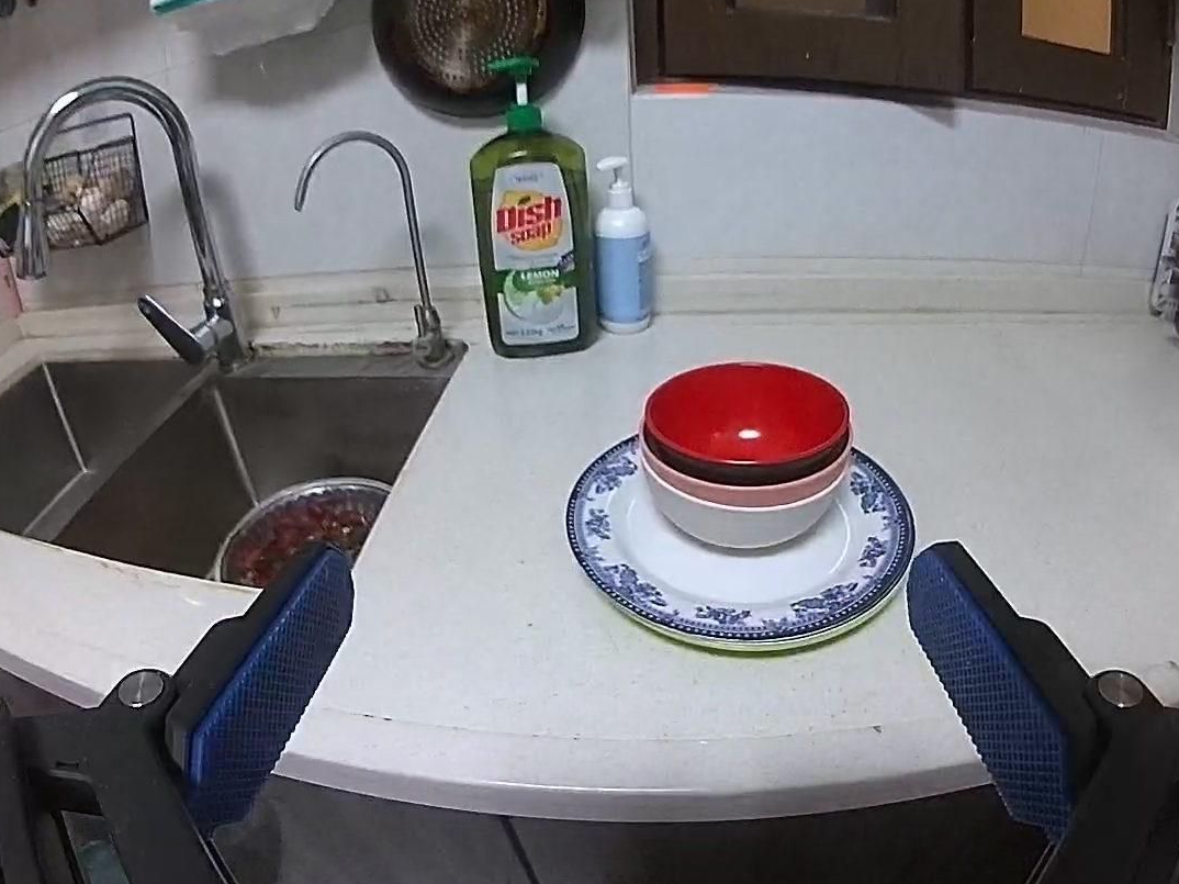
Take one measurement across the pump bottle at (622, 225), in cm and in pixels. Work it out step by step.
Real size ≈ 18.2 cm
Edge pixels: (619, 157), (628, 333)
Size in pixels = √((628 - 619)² + (333 - 157)²) = 176 px
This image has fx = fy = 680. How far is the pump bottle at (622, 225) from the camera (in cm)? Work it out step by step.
Depth = focal length × real size / size in pixels = 680 × 18.2 / 176 = 70.3 cm
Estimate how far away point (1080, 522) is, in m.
0.40
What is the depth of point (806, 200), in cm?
70.9
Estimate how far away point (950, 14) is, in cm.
57.1
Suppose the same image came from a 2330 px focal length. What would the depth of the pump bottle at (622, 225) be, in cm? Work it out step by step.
Depth = focal length × real size / size in pixels = 2330 × 18.2 / 176 = 240.9 cm
